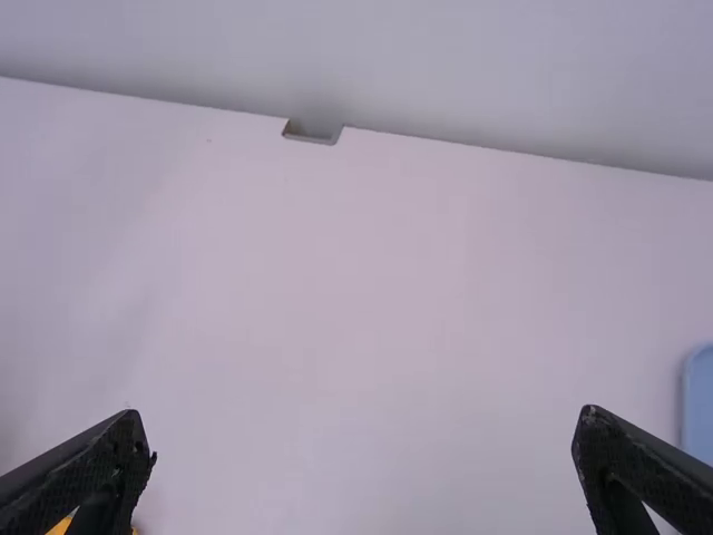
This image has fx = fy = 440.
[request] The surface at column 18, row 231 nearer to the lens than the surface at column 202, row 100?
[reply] yes
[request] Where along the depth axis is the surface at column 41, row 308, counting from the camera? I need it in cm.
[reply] 39.2
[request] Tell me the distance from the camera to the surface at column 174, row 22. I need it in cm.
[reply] 47.0
